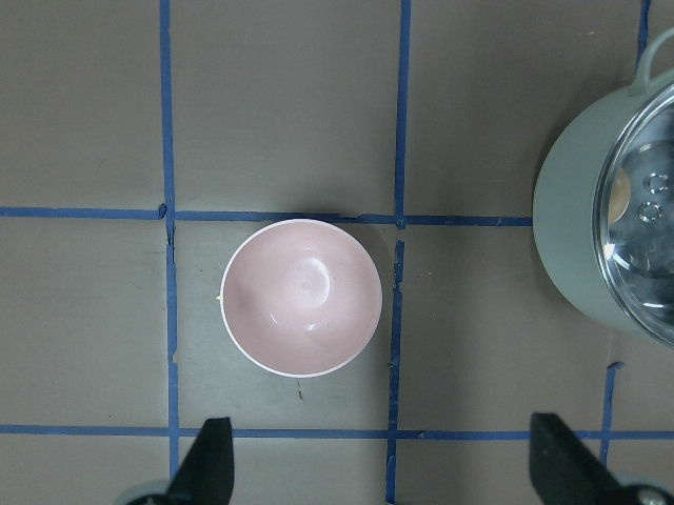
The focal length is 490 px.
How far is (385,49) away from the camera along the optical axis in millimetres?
491

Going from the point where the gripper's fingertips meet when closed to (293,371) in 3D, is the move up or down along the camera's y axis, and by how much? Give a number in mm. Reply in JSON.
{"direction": "down", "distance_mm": 53}

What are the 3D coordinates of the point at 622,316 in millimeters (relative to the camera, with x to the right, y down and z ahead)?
(231, 51, 399)

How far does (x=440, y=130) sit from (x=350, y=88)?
10.2 centimetres

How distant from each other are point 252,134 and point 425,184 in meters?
0.186

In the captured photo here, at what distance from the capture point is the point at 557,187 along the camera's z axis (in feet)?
1.451

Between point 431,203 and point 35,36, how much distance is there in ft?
1.413

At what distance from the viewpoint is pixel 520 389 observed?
537mm

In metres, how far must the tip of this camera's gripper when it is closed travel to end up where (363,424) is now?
0.400

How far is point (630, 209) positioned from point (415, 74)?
0.813 feet

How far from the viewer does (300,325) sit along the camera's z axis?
51.0cm

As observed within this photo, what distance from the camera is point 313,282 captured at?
1.666 ft

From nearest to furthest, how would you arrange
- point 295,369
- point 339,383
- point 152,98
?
point 295,369 < point 152,98 < point 339,383

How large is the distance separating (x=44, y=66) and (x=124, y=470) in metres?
0.434

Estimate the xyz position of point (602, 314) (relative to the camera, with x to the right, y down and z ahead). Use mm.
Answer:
(236, 54, 438)

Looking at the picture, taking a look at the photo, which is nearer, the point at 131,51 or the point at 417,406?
the point at 131,51

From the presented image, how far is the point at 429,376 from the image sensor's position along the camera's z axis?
0.533 m

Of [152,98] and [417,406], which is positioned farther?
[417,406]

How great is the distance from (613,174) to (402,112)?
20.8 centimetres

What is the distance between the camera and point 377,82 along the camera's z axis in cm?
49.5

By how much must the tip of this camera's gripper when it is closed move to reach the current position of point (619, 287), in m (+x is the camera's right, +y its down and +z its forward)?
(0.212, -0.031, 0.232)

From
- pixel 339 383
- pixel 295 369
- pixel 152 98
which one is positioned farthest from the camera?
pixel 339 383

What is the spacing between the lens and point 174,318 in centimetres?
51.9

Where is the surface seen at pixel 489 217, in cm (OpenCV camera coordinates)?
(15.7, -3.9, 51.3)

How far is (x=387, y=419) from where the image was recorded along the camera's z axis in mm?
538

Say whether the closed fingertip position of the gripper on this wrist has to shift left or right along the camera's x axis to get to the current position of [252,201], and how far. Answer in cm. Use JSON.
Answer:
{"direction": "left", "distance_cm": 10.3}

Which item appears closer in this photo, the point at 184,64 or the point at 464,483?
the point at 184,64
